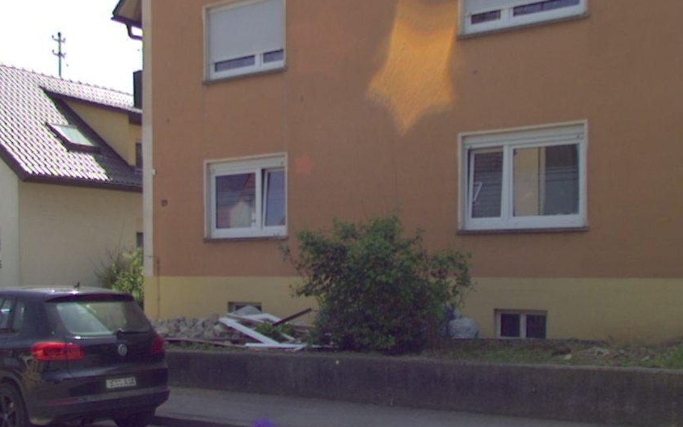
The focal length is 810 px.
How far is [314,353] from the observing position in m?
11.1

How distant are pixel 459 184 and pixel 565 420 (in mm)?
4882

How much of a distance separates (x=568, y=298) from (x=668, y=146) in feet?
7.51

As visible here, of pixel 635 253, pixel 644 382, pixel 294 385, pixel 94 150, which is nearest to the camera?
pixel 644 382

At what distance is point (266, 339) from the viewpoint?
459 inches

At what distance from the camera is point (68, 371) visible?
7.57 meters

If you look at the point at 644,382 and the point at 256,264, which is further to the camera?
the point at 256,264

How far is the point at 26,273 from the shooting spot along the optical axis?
66.0ft

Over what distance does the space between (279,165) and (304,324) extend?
279cm

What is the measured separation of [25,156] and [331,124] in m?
10.4

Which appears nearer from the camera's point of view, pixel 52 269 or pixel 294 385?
pixel 294 385

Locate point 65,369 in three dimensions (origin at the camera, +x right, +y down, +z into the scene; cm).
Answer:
(-269, 147, 758)

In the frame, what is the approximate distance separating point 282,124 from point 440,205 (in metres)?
3.25

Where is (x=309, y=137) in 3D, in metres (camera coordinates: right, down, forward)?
(-0.56, -1.22, 13.69)

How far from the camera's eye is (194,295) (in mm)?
14848

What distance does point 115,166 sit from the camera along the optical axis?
2312 cm

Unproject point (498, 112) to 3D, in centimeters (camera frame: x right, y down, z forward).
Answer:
(224, -140, 1204)

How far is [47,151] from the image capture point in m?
21.1

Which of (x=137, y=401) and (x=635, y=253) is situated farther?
(x=635, y=253)

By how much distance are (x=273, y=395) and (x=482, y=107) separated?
203 inches

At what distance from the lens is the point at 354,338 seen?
1087cm

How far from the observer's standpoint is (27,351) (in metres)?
7.49

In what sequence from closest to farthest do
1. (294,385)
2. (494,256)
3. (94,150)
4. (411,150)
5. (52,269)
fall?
(294,385) → (494,256) → (411,150) → (52,269) → (94,150)
